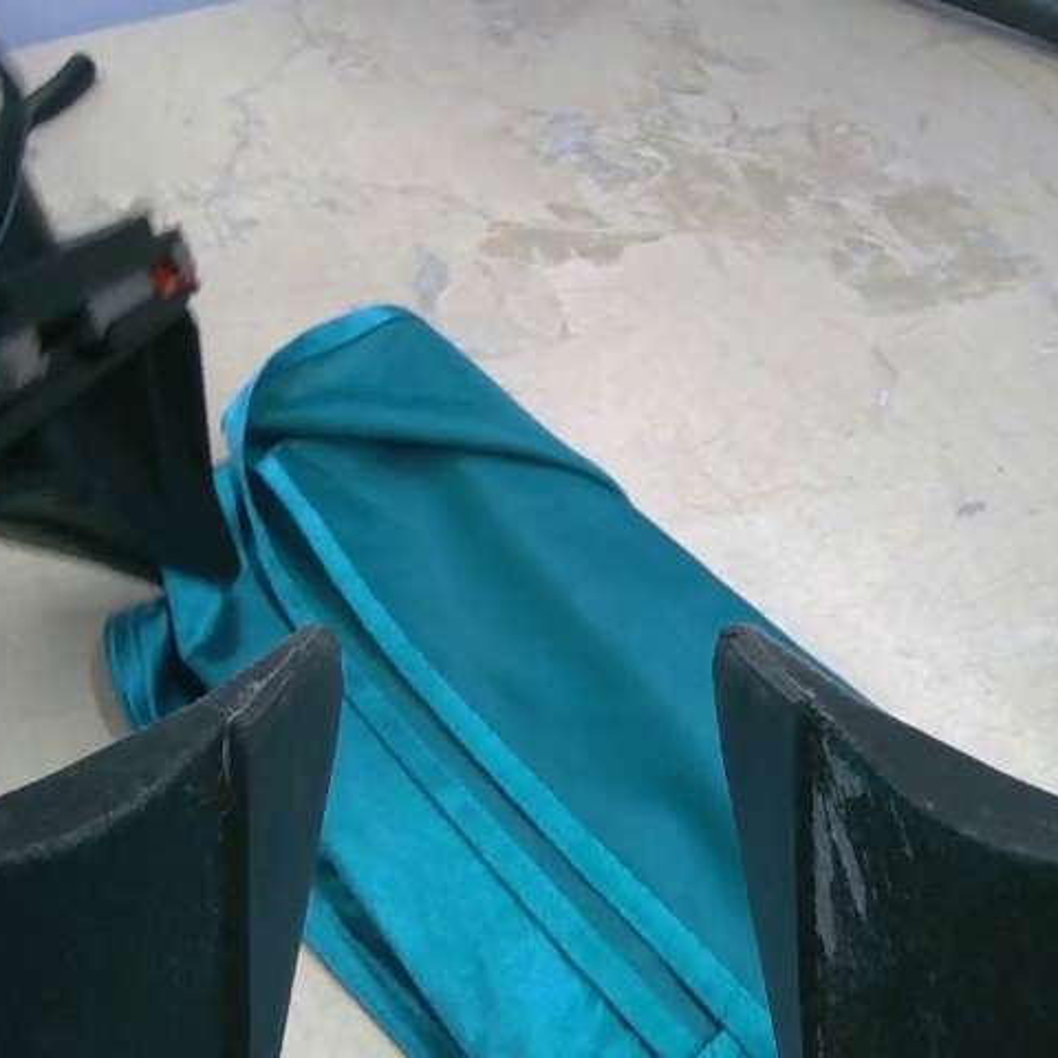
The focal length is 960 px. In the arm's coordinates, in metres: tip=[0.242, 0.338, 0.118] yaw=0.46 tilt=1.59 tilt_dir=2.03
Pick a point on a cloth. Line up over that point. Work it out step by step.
Cloth: pixel (527, 926)
Going straight down, the gripper lands at: (541, 885)
Gap right in the image ~ -0.004 m
Gap up in the image ~ -0.009 m
Image right, in the arm's axes = (cos(yaw), sin(yaw)) = (cos(0.46), sin(0.46)) = (0.896, 0.444)
Image up, in the arm's axes = (-sin(yaw), cos(yaw)) = (-0.444, 0.896)
Move = gap right * image right + gap up * image up = -0.004 * (0.896, 0.444) + (-0.009) * (-0.444, 0.896) = (0.000, -0.010) m
New position = tip + move = (0.242, 0.338) + (0.000, -0.010) = (0.242, 0.328) m
Length of the move = sqrt(0.000**2 + (-0.010)**2) = 0.010 m
Lined up before the move (within 0.02 m)? 0.010 < 0.02, so yes
